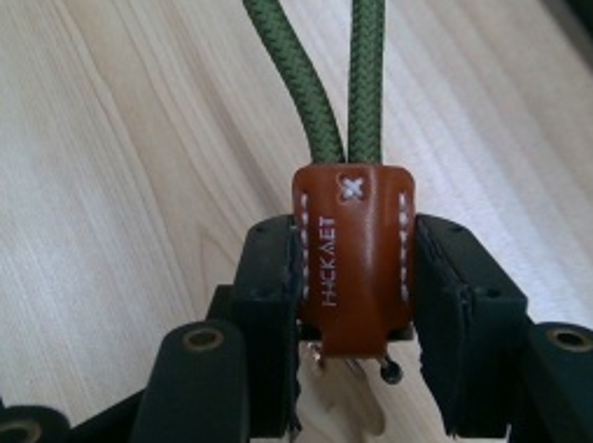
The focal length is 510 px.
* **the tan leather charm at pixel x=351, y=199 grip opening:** 0.019 m.
